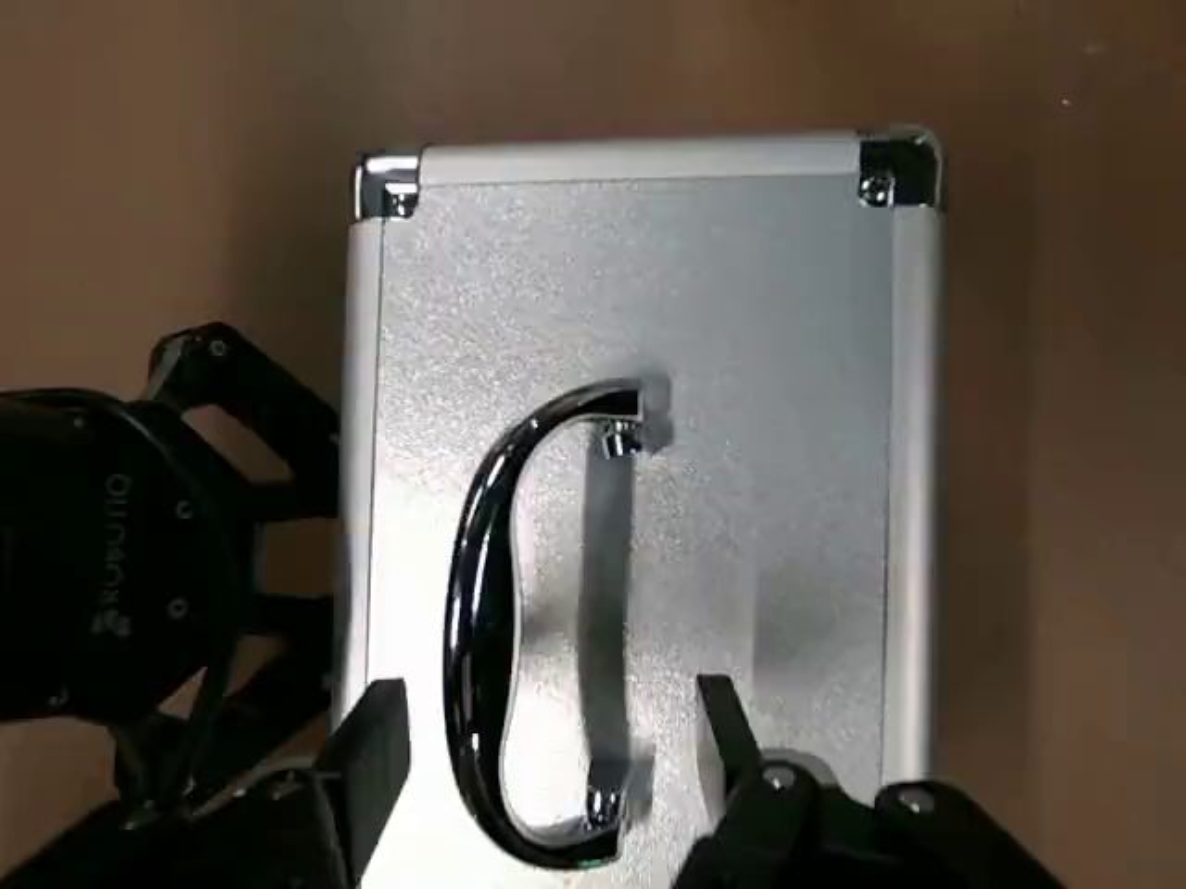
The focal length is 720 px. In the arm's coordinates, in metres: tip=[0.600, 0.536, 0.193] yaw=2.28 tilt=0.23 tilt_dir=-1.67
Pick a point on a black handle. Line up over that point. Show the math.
Black handle: at (482, 628)
Where the gripper would land: (577, 669)
Offset right in the image ≈ -0.018 m
Offset up in the image ≈ 0.014 m
Image right, in the arm's axes = (cos(yaw), sin(yaw)) = (cos(2.28), sin(2.28)) = (-0.651, 0.759)
Image up, in the arm's axes = (-sin(yaw), cos(yaw)) = (-0.759, -0.651)
Move = offset right · image right + offset up · image up = -0.018 · (-0.651, 0.759) + 0.014 · (-0.759, -0.651) = (0.001, -0.023) m
Target = tip + move = (0.600, 0.536) + (0.001, -0.023) = (0.601, 0.513) m
Length of the move = √(0.001² + (-0.023)²) = 0.023 m
Lined up before moving (within 0.02 m)? 0.023 ≥ 0.02, so no
